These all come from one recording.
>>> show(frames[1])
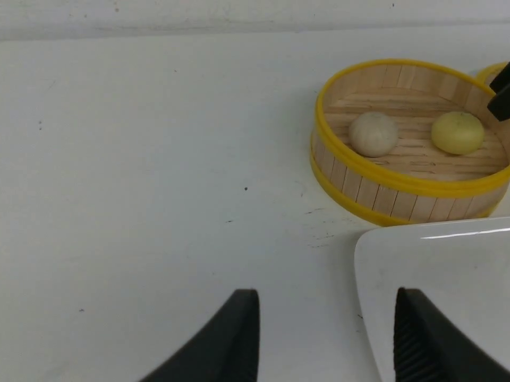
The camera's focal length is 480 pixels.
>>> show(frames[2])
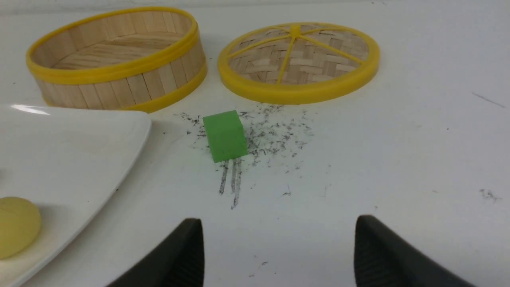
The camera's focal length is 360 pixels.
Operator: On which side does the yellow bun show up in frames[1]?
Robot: Right.
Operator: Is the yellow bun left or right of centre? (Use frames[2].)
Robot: Left.
